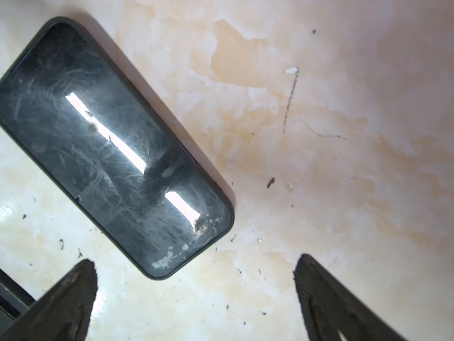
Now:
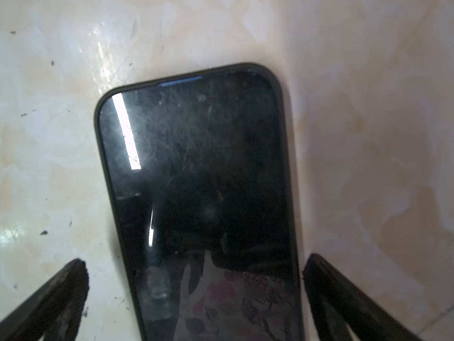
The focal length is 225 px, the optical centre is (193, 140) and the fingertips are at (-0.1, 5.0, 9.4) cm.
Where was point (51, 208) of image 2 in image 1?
[18, 197]
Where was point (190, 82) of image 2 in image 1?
[28, 56]
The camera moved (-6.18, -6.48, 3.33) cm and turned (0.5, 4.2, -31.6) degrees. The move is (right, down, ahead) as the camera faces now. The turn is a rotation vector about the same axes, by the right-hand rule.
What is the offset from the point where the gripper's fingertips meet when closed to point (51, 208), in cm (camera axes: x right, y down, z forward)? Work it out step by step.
Match in image 1: (18, 197)
Lens distortion: small
Without the rotation = (18, 197) rotated by (-0.5, -4.2, 31.6) degrees = (-14, 91)
Disparity in y = 91 - 208 = -117 px
Pixels from centre = 91 - 140 = -49 px
Depth = (focal length * move down - pixels from centre * move ahead) / disparity = (225 * (-6.48) - (-49) * 3.33) / (-117) = (-1458 - (-163.17)) / (-117) = -1294.83 / (-117) = 11.1 cm
Right of the camera ≈ -7.0 cm
Down from the camera ≈ 3.1 cm
From the fingertips = (right, down, depth) - fingertips = (-7.0, 3.1, 11.1) - (-0.1, 5.0, 9.4) = (-6.9, -1.9, 1.7) cm
Would the fingertips close on that exact spot? no
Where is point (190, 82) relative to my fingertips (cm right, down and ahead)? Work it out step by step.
Match in image 1: (28, 56)
Lens distortion: small
Without the rotation = (28, 56) rotated by (-0.5, -4.2, 31.6) degrees = (76, -27)
Disparity in x = 76 - 190 = -114 px
Pixels from centre = 76 - 193 = -117 px
Depth = (focal length * move right - pixels from centre * move ahead) / disparity = (225 * (-6.18) - (-117) * 3.33) / (-114) = (-1390.5 - (-389.61)) / (-114) = -1000.89 / (-114) = 8.8 cm
Right of the camera ≈ -0.1 cm
Down from the camera ≈ -2.1 cm
From the fingertips = (right, down, depth) - fingertips = (-0.1, -2.1, 8.8) - (-0.1, 5.0, 9.4) = (0.0, -7.1, -0.6) cm
Would the fingertips close on that exact spot? no
